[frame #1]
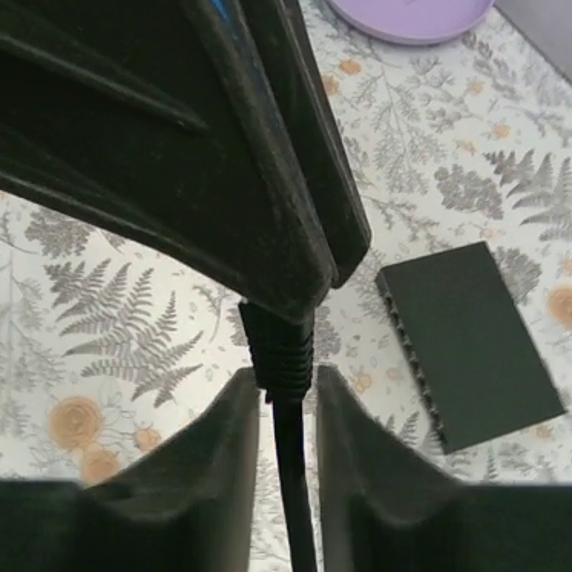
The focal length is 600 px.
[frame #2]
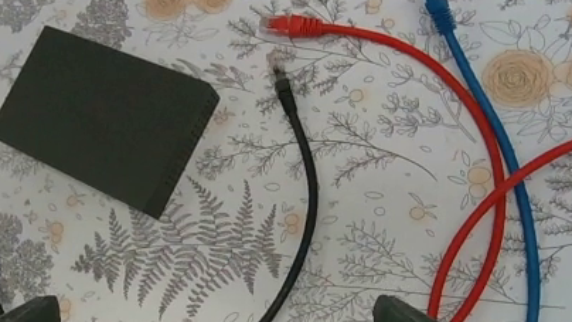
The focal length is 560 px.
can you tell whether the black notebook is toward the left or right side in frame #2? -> Left
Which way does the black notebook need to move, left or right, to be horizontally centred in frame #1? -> Left
